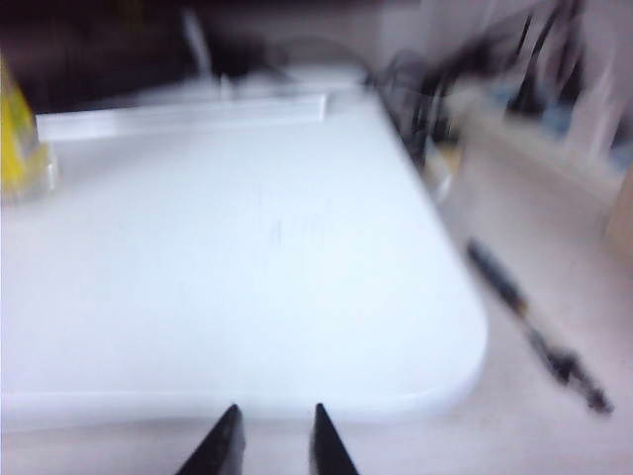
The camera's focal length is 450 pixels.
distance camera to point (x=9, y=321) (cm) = 22.3
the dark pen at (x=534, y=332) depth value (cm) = 26.8
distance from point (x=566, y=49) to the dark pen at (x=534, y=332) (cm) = 36.4
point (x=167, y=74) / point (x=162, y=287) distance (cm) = 33.1
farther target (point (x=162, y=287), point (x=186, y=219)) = point (x=186, y=219)
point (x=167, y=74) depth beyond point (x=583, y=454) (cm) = 28.0
